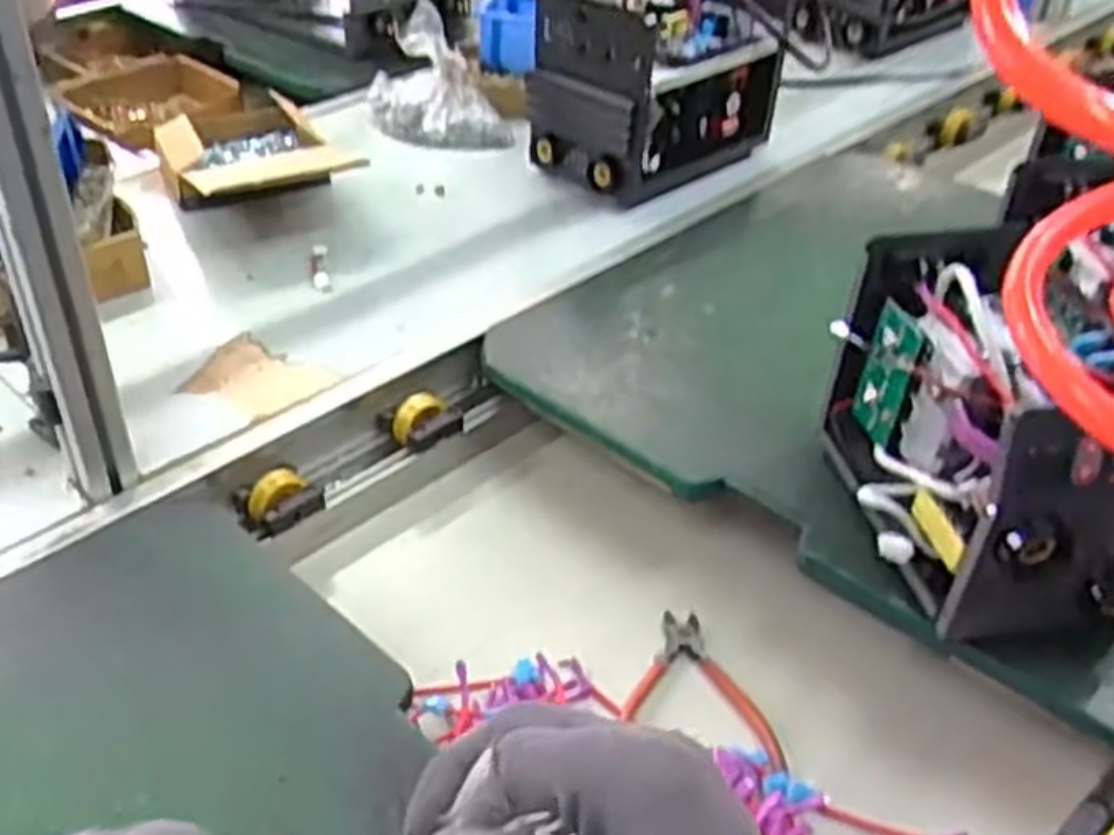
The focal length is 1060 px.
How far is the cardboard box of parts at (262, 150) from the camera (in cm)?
114.5
